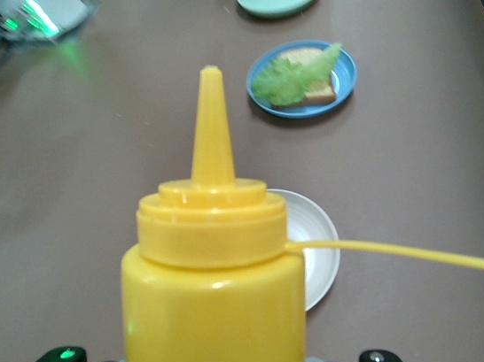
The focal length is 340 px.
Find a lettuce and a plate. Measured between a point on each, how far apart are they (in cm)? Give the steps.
Lettuce: at (282, 83), depth ≈ 59.3 cm
Plate: at (345, 73), depth ≈ 60.1 cm
Gap across the image ≈ 11.4 cm
Depth gap = 60.1 − 59.3 = 0.8 cm
Straight-line distance = √(gap across the image² + depth gap²) = √(11.4² + 0.8²) = 11.4 cm
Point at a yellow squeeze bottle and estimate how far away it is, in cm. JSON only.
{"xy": [213, 283], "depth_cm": 8.3}
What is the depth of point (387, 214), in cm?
49.0
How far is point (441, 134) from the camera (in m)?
0.54
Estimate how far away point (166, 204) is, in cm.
8.9
